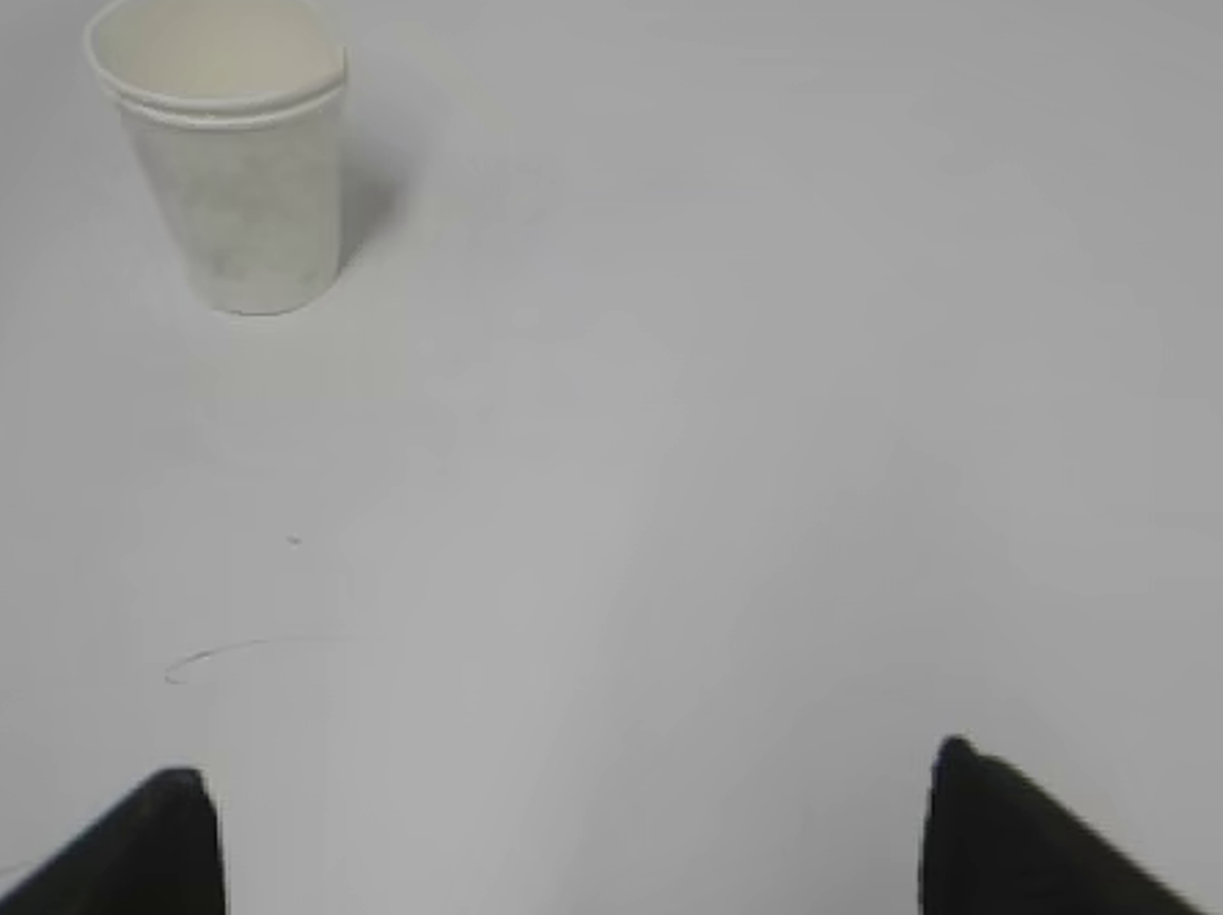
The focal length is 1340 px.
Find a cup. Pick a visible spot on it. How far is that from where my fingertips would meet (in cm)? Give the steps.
Where the fingertips would meet: at (575, 851), depth: about 12.1 cm
Cup: at (218, 67), depth: about 45.2 cm
Forward = object depth - fingertip depth = 45.2 - 12.1 = 33.1 cm
Right of the fingertips: about -12.2 cm
Down from the fingertips: about -19.2 cm
Total distance = sqrt(forward^2 + right^2 + down^2) = sqrt(33.1^2 + (-12.2)^2 + (-19.2)^2) = 40.2 cm
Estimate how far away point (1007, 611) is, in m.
0.405
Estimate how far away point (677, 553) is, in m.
0.414
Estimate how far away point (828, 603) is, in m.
0.404
